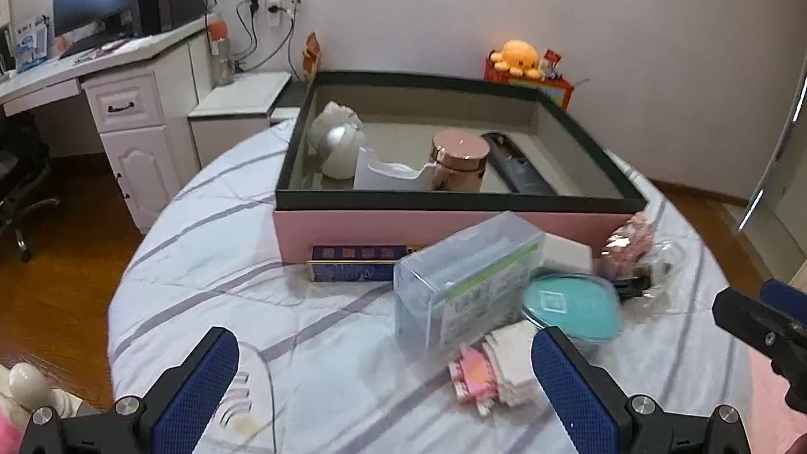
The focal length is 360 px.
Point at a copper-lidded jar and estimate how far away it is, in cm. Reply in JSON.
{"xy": [462, 153], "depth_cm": 25.3}
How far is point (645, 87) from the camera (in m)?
1.339
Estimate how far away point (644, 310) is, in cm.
21.5
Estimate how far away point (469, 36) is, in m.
1.262
